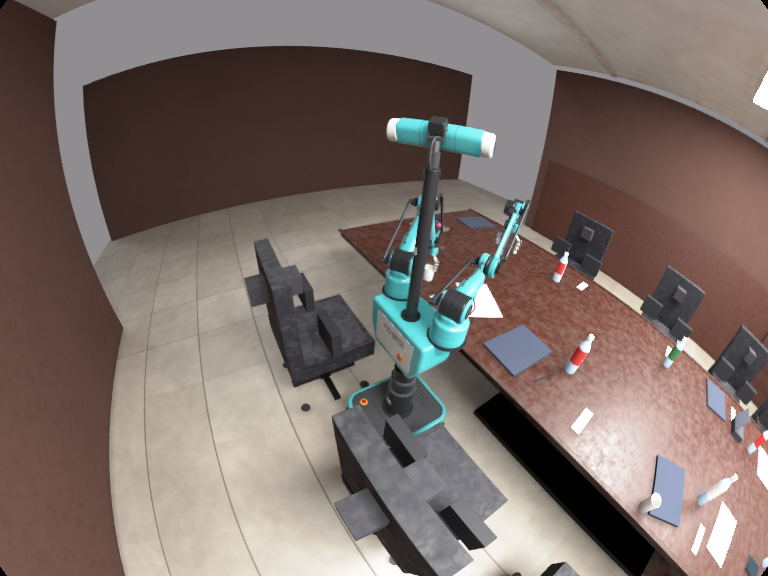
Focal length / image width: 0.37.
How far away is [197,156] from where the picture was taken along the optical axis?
4.162m

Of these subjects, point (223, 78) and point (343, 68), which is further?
point (343, 68)

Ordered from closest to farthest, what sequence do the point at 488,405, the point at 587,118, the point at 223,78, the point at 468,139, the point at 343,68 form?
the point at 468,139, the point at 488,405, the point at 587,118, the point at 223,78, the point at 343,68

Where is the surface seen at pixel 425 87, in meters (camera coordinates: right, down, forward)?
(1.008, -4.872, 5.719)

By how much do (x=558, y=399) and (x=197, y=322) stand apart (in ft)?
10.081

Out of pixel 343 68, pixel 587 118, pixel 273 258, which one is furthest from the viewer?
pixel 343 68

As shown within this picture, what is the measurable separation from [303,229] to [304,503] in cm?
378.7

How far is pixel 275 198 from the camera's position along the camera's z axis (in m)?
5.523

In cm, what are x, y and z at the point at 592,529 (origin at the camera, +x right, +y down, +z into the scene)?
(138.0, 159.8, 103.4)

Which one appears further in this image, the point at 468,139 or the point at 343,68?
the point at 343,68

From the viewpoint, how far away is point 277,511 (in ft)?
4.121

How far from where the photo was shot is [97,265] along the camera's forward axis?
10.315ft

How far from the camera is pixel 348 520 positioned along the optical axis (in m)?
0.573

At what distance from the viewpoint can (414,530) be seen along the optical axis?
19.31 inches

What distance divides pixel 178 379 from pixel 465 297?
234.2 centimetres

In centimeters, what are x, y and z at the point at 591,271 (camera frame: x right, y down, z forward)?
(231.3, -18.4, 260.4)

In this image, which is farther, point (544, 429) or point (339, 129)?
point (339, 129)

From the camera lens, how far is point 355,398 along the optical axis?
1752mm

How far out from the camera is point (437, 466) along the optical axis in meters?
1.124

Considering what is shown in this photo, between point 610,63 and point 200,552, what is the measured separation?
667.6 centimetres

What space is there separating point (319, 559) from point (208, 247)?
4.098 metres

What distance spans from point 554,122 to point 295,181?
5.282 meters

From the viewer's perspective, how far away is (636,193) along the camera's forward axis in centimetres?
310.0
